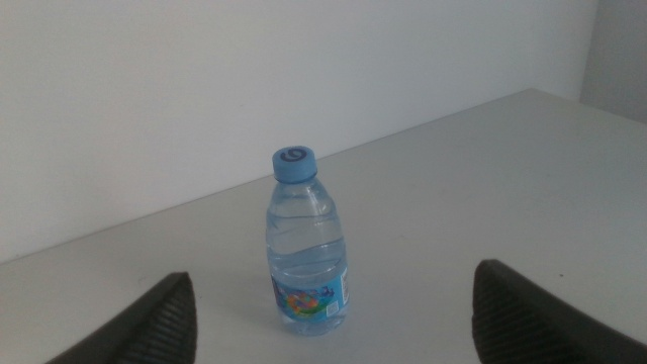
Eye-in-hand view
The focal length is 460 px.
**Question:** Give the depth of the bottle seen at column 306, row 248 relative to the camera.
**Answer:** roughly 351 mm

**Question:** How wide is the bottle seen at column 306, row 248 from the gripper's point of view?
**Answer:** roughly 62 mm

